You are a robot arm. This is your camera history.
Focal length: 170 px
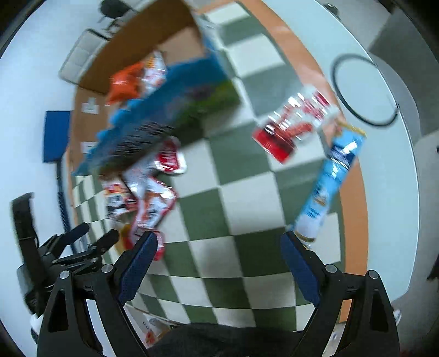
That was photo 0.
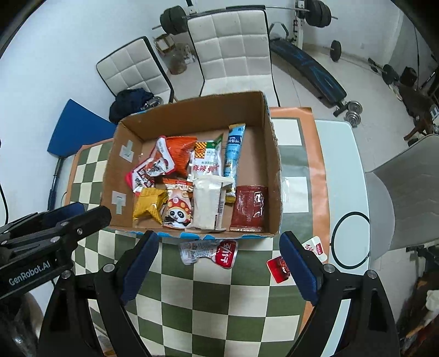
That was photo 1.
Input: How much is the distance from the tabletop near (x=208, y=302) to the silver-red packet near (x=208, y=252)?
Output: Somewhere around 12.0 cm.
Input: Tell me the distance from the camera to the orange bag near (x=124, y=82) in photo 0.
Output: I'd estimate 26.5 cm.
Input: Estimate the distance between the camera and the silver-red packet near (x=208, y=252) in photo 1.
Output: The depth is 33.4 cm.
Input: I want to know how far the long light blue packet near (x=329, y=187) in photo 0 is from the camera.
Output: 18.0 cm or so.
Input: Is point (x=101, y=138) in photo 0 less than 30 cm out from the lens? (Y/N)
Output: Y
